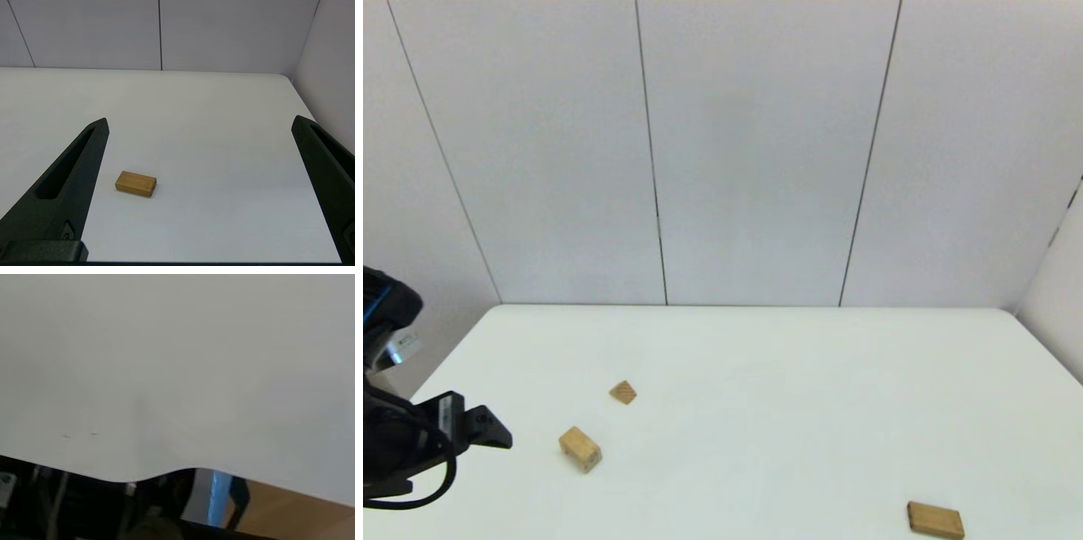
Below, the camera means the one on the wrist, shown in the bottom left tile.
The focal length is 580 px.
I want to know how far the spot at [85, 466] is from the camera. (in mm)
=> Its depth is about 339 mm.
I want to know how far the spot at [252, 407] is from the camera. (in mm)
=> Its depth is about 363 mm.
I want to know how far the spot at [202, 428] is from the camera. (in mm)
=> Its depth is about 357 mm.
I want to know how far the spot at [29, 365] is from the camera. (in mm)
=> Its depth is about 302 mm.
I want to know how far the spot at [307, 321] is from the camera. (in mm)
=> Its depth is about 353 mm.
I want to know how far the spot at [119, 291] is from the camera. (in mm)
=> Its depth is about 305 mm.
